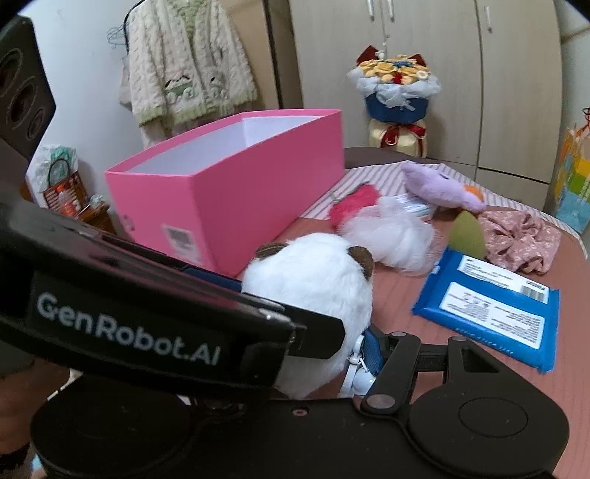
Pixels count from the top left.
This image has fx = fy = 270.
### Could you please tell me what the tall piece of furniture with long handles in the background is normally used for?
Storing clothes and belongings

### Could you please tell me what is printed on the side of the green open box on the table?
The open box is pink rather than green, and it has a white barcode label on its side.

### Along the optical axis, what's the offset from point (233, 181) to point (342, 80)? Roughly is fine.
66 cm

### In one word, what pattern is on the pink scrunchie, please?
Dotted

